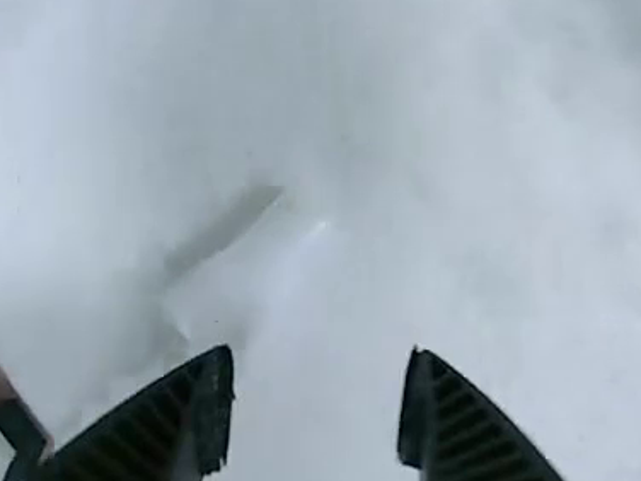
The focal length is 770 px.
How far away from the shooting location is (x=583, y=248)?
6.77 inches

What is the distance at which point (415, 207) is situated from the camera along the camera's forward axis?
175mm

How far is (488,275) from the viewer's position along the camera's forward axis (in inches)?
6.82

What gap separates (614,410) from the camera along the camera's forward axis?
17.0cm

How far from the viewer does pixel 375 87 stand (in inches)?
6.99

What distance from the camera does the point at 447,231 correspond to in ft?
0.572

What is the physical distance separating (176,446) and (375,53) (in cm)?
10.4

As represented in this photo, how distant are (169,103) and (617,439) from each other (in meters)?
0.126

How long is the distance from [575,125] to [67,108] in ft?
0.382

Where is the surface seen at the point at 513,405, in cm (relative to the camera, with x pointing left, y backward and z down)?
(-4.3, -17.1, 3.7)

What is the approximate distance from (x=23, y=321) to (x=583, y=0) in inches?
5.80

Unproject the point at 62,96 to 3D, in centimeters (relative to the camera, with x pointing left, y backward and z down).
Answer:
(6.1, -18.3, -3.4)

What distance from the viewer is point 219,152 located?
180 millimetres

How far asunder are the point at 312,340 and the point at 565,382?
0.186ft

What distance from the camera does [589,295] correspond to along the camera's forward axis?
171 mm

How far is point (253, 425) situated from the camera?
0.175m

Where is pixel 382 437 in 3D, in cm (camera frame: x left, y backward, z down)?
(-1.4, -17.3, 4.5)

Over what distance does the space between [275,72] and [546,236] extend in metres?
0.071
